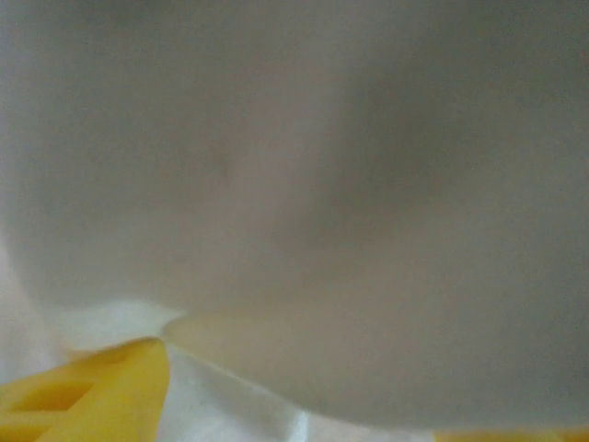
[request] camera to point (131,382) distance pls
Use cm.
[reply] The camera is 7.5 cm from point (131,382).
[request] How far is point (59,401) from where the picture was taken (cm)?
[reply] I'd estimate 7.3 cm.
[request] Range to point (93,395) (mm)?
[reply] Close to 66 mm.
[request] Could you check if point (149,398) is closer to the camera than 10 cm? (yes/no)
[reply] Yes.
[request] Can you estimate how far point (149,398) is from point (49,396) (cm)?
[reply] Best guess: 2.1 cm.
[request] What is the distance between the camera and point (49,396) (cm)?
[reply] 7.1 cm from the camera.
